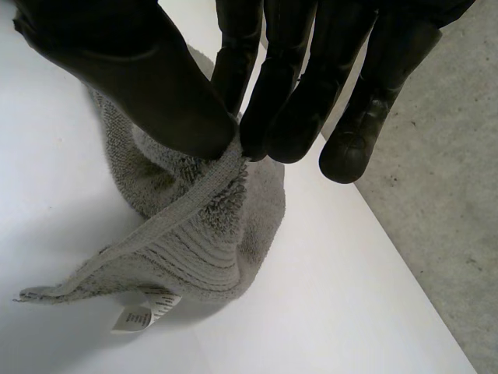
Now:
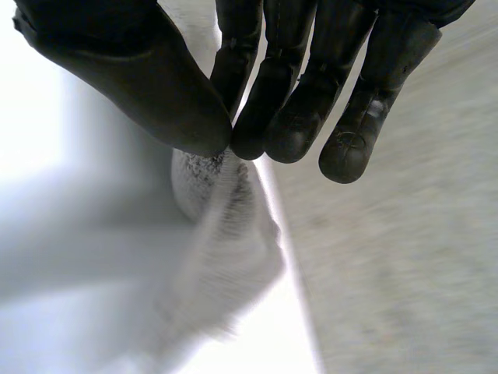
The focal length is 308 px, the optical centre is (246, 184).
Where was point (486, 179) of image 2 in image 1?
out of view
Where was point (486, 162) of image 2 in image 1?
out of view
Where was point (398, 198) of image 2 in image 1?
[460, 139]
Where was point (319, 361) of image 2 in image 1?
[429, 300]
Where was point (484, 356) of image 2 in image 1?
out of view
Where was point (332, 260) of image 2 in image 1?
[415, 211]
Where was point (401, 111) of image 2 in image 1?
[440, 62]
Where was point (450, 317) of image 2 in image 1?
out of view
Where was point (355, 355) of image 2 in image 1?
[462, 286]
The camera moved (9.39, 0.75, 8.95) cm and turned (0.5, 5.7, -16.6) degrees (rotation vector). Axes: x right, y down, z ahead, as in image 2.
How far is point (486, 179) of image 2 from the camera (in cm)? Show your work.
Match in image 1: out of view, so can't triangulate
Depth ≈ 45.5 cm
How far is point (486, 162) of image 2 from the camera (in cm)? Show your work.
Match in image 1: out of view, so can't triangulate
Depth ≈ 45.6 cm
